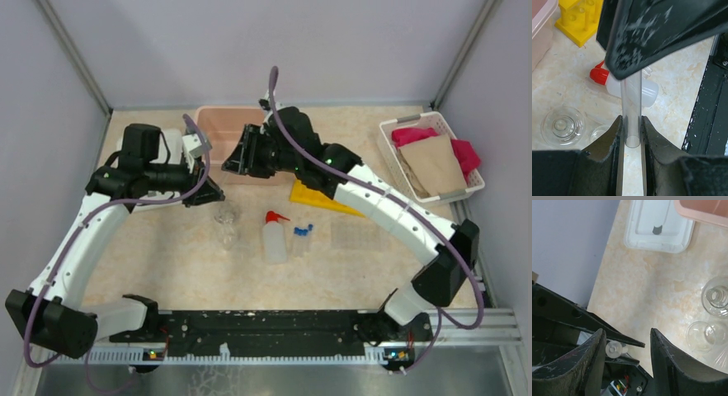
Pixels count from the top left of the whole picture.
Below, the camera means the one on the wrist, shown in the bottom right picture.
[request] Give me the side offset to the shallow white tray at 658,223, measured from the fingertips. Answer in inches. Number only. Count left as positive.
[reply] -2.8
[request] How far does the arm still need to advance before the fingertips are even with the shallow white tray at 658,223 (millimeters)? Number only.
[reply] 408
